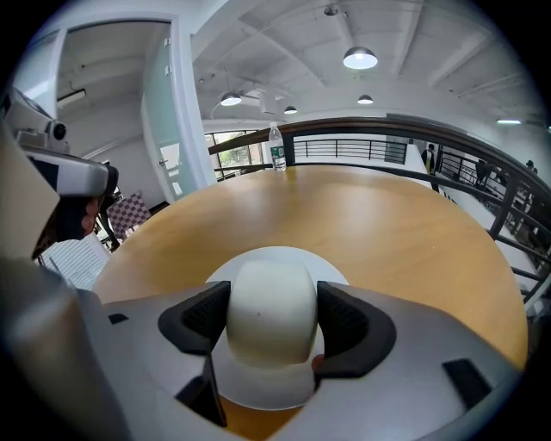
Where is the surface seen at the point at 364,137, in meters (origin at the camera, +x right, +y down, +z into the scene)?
(3.576, -3.193, 4.089)

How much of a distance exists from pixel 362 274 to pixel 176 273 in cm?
23.7

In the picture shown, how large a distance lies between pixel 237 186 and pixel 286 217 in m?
0.32

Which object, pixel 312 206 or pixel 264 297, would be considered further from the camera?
pixel 312 206

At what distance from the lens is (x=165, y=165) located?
1248 mm

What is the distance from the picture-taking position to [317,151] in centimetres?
528.7

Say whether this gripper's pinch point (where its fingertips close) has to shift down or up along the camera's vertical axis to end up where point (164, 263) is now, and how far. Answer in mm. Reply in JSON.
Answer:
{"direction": "down", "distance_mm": 22}

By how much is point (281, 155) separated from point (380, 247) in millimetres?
538

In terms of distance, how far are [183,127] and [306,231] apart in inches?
46.61

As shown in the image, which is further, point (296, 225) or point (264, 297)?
point (296, 225)

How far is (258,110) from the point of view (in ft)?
13.71

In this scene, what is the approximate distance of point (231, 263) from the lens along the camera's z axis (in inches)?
5.84

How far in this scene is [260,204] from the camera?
0.31 meters

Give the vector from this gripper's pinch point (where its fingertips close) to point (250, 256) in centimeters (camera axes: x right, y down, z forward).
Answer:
(-2.2, -0.5, 4.9)

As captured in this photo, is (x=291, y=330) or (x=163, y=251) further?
(x=163, y=251)

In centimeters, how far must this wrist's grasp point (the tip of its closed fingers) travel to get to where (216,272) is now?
6.9

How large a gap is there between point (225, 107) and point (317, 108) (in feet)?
12.03

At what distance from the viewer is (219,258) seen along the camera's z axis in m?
0.17

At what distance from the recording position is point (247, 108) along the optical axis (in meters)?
3.83

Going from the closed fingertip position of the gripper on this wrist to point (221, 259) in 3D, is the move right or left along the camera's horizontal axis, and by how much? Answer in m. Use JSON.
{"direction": "left", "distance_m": 0.067}

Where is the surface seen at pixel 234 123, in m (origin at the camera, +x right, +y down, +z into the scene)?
(-1.386, -3.245, 3.820)

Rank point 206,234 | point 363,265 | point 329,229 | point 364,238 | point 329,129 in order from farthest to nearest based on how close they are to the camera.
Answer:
point 329,129
point 206,234
point 329,229
point 364,238
point 363,265

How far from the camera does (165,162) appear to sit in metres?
1.20

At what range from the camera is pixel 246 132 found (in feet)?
15.70

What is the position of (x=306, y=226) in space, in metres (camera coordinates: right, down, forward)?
(0.052, 0.015, 0.206)

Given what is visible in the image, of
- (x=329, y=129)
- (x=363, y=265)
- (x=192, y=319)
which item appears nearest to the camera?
(x=192, y=319)

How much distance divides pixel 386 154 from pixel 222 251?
6.44 meters
